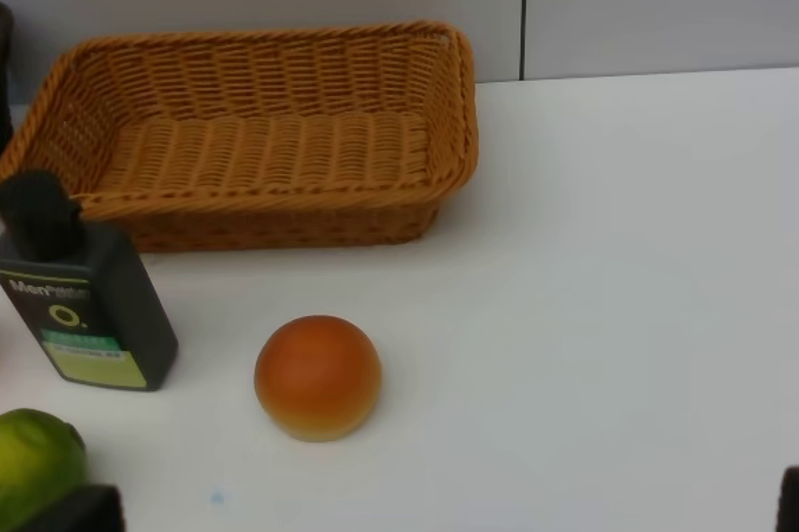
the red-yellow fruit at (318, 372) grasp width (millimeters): 64
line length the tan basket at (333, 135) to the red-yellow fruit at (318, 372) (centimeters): 26
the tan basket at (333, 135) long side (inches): 11
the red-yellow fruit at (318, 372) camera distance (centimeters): 42
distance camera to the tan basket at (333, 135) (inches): 25
